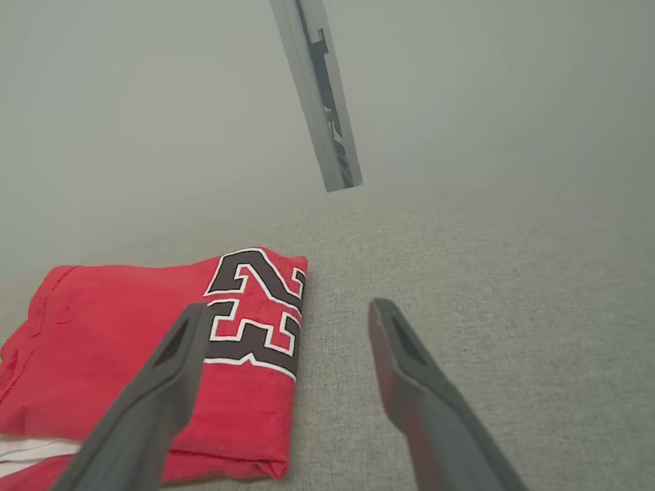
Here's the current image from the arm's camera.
Input: If I'm looking through this camera, how far away is the surface at (629, 227)? Answer in centimetres. Reply in plain English.
Output: Roughly 26.3 cm from the viewpoint.
Input: From this vantage point, how far off is the surface at (537, 202)? Answer in centimetres. Reply in plain English.
Output: Estimated at 31.4 cm.
Input: What's the distance between the surface at (539, 99) and the surface at (537, 202)? Answer in centimetres. Reply in plain English.
Output: They're about 43.1 cm apart.
Input: More than 83 cm between the camera and the surface at (539, 99)?
Output: no
Input: Determine the additional camera distance of the surface at (329, 174) over the surface at (162, 412). Answer in centimetres. Reply in plain English.
Output: The surface at (329, 174) sits 66.8 cm further back.
Input: Estimate the distance from the camera to the surface at (537, 135). Answer in centimetres. Reply in plain English.
Output: About 68.9 cm from the camera.
Input: Looking at this photo, what's the depth of the surface at (162, 229)? Answer in centimetres. Reply in plain English.
Output: It's about 81.2 cm away.
Input: Please estimate how far the surface at (329, 174) lies from the surface at (162, 229). Answer in centimetres. Reply in plain English.
Output: 37.2 cm or so.
